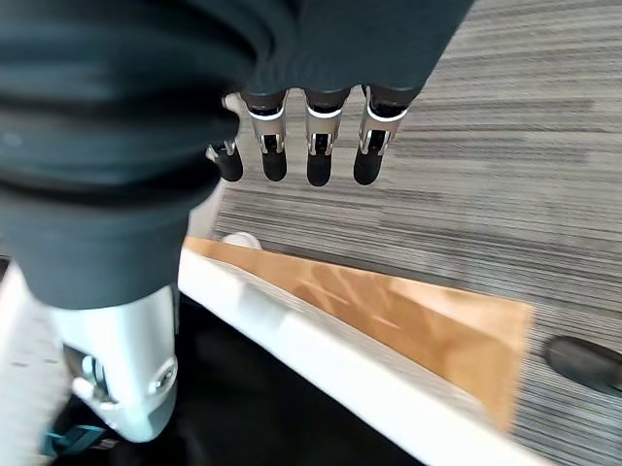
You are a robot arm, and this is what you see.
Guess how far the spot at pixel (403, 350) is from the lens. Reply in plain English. Relative to the camera, the spot at pixel (403, 350) sits at a depth of 0.197 metres.
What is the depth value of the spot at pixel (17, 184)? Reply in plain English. From the viewpoint of this photo, the spot at pixel (17, 184) is 0.044 metres away.
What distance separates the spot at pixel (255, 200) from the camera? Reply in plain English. The spot at pixel (255, 200) has a depth from the camera of 0.776 metres.
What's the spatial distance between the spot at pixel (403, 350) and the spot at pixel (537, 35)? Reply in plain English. The real-world distance between the spot at pixel (403, 350) and the spot at pixel (537, 35) is approximately 0.688 metres.
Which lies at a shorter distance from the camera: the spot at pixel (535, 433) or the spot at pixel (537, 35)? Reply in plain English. When the spot at pixel (535, 433) and the spot at pixel (537, 35) are compared by distance to the camera, the closer is the spot at pixel (535, 433).
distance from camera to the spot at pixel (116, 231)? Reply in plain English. From the viewpoint of this photo, the spot at pixel (116, 231) is 0.048 metres away.
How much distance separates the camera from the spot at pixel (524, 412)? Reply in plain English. In this image, the depth of the spot at pixel (524, 412) is roughly 0.481 metres.
